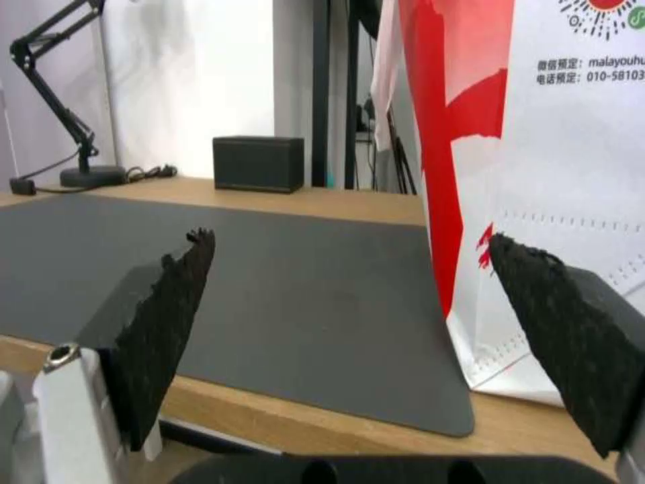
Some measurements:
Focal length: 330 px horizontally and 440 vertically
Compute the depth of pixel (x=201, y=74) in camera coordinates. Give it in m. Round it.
approx. 0.91 m
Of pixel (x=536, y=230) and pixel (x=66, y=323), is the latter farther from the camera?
yep
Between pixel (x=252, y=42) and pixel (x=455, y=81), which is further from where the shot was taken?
pixel (x=252, y=42)
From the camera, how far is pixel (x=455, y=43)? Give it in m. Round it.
approx. 0.23 m
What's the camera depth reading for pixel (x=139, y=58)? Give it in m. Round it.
approx. 0.94 m
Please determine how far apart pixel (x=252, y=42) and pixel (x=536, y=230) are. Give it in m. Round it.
approx. 0.82 m
